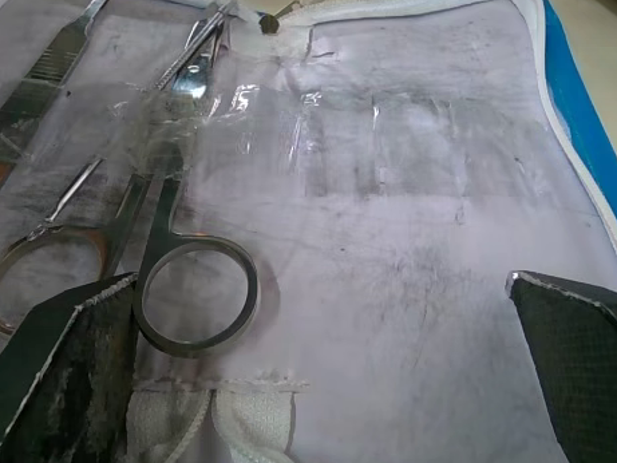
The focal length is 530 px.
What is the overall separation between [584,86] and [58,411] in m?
0.151

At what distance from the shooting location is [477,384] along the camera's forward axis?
0.090m

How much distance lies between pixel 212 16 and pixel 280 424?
0.396ft

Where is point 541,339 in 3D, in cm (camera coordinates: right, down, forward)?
(4.1, 1.9, 9.3)

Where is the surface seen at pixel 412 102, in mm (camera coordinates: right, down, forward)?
(26, -32, 135)

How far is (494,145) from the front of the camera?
0.414 ft

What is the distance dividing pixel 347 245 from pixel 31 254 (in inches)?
2.47

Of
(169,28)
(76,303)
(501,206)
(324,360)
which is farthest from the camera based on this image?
(169,28)

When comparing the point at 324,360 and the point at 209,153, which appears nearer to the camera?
the point at 324,360

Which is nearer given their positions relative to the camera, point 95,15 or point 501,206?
point 501,206

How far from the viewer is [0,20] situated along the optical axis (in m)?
0.147

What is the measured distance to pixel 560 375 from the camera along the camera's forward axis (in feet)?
0.284

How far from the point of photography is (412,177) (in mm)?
119

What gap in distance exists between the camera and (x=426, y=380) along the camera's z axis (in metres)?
0.090

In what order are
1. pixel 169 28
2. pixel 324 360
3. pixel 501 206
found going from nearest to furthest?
pixel 324 360 < pixel 501 206 < pixel 169 28

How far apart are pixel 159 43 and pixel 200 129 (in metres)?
0.040

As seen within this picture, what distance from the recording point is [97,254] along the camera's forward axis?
10.1cm

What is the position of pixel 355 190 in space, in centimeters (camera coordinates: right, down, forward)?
(1.0, -0.9, 11.6)

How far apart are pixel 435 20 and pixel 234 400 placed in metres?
0.130

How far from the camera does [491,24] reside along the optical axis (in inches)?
6.29

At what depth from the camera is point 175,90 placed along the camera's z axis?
0.433ft

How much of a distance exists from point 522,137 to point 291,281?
0.226 ft
